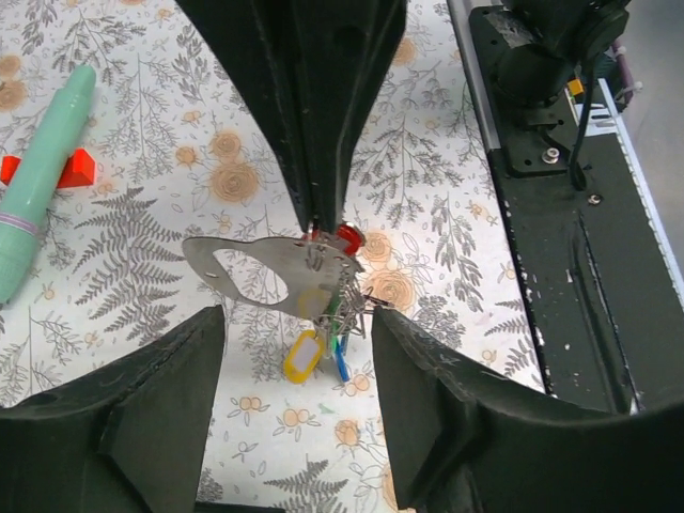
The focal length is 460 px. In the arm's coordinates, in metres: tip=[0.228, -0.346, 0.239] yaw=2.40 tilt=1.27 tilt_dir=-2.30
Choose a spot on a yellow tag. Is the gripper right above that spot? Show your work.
Yellow tag: at (302, 358)
Where the gripper would land: (312, 398)
Gap right in the picture ≈ -0.007 m
Gap up in the picture ≈ 0.029 m
Picture right, in the arm's axes = (cos(yaw), sin(yaw)) = (cos(2.40), sin(2.40)) = (-0.737, 0.675)
Picture up, in the arm's axes = (-sin(yaw), cos(yaw)) = (-0.675, -0.737)
Move = gap right × picture right + gap up × picture up = -0.007 × (-0.737, 0.675) + 0.029 × (-0.675, -0.737) = (-0.014, -0.026) m
New position = tip + move = (0.228, -0.346) + (-0.014, -0.026) = (0.214, -0.372) m
Length of the move = √((-0.014)² + (-0.026)²) = 0.030 m
Lined up (within 0.02 m)? 0.030 ≥ 0.02, so no
